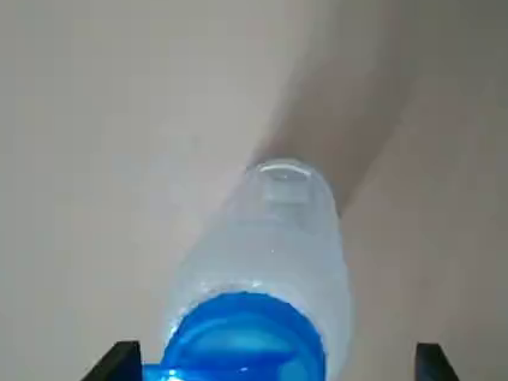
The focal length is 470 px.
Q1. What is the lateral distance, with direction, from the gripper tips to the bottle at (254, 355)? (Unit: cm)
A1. Left 1.0 cm.

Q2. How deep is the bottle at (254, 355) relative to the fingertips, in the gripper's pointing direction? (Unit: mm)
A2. 7 mm.

